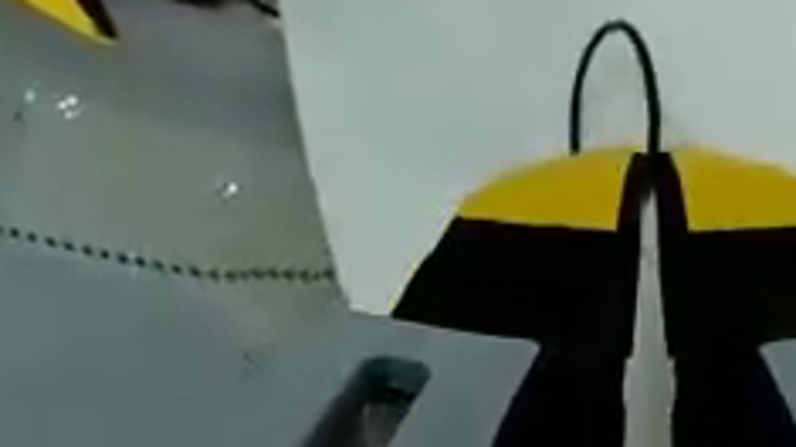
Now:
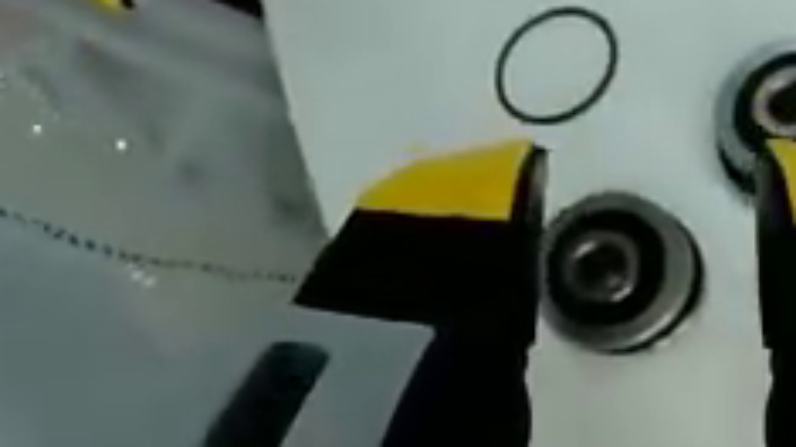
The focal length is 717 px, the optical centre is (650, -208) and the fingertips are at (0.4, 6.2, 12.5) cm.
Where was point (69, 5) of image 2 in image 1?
[37, 37]
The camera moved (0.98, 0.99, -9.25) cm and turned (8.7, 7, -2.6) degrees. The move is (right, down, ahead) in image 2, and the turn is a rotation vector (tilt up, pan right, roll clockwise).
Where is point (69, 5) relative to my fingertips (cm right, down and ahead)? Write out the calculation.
Same point in image 1: (37, 37)
Lens distortion: too large to triangulate
Estimated depth ≈ 21.2 cm
Right of the camera ≈ -23.8 cm
Down from the camera ≈ 8.7 cm
Offset = (right, down, depth) - fingertips = (-23.8, 8.7, 21.2) - (0.4, 6.2, 12.5) = (-24.2, 2.5, 8.7) cm
If I closed now, would that point be between the fingertips? no
